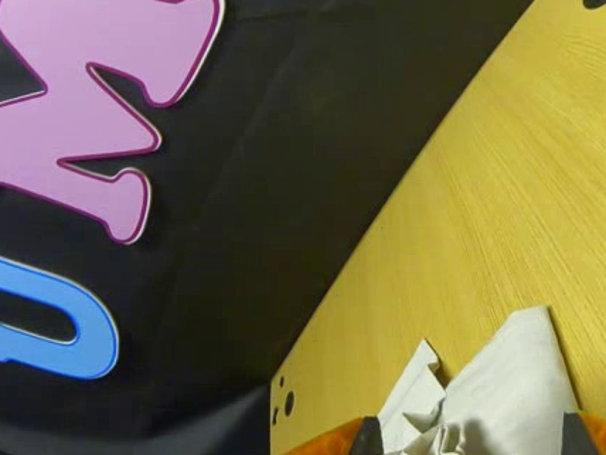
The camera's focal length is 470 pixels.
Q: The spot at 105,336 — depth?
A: From the viewpoint of this photo, the spot at 105,336 is 65.7 cm away.
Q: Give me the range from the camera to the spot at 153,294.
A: The spot at 153,294 has a depth from the camera of 63.9 cm.
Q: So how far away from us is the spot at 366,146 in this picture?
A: Looking through the camera, the spot at 366,146 is about 56.6 cm away.
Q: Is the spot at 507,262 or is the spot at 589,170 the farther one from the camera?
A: Comparing how far the spot at 507,262 and the spot at 589,170 are from the camera, the farther is the spot at 507,262.
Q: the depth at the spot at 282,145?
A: In this image, the depth of the spot at 282,145 is roughly 54.2 cm.
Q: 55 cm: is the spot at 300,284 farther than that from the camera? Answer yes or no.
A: Yes.
